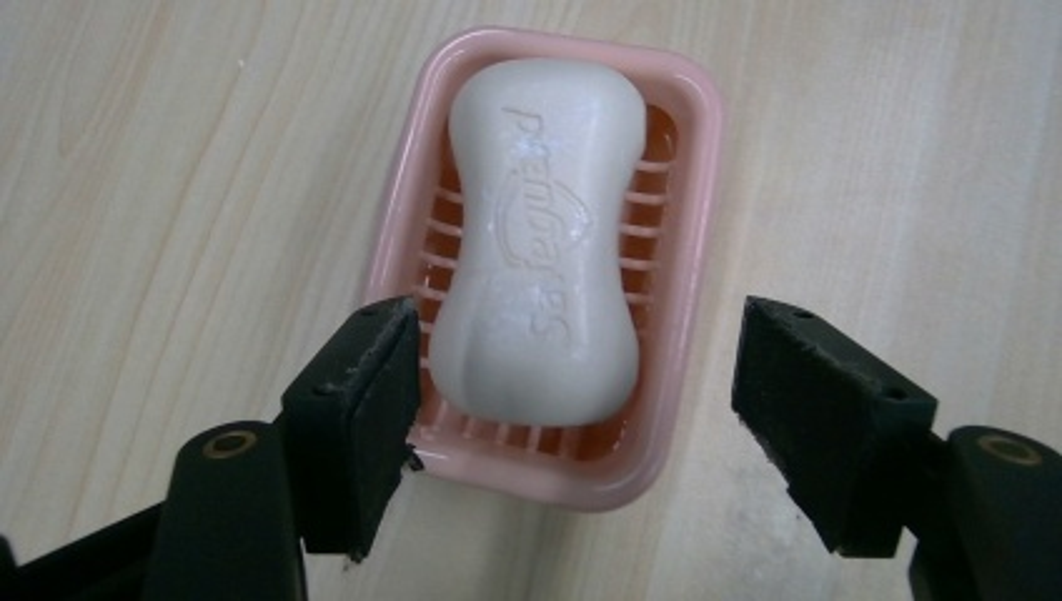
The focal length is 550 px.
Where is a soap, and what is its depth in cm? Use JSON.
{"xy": [539, 236], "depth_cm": 12.4}
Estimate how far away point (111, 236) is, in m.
0.185
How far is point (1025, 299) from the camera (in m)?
0.159
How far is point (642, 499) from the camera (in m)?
0.160
